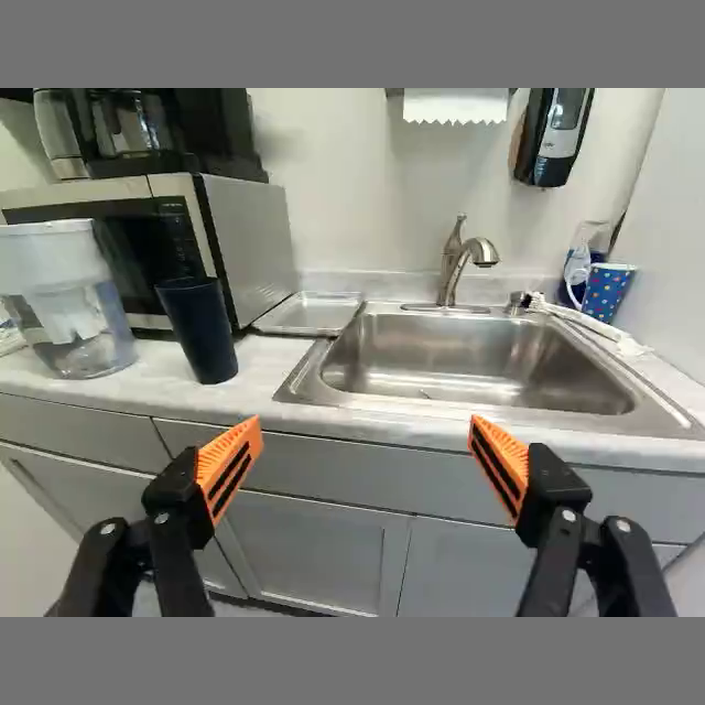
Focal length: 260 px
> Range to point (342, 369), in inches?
24.8
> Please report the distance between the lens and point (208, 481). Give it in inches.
4.7
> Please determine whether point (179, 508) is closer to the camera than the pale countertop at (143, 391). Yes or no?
Yes.
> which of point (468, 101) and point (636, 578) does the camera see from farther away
point (468, 101)
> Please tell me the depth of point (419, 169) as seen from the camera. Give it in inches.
28.1
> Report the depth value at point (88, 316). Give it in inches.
17.0
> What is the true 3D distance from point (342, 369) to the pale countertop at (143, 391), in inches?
14.7
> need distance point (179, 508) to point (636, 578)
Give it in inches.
6.5
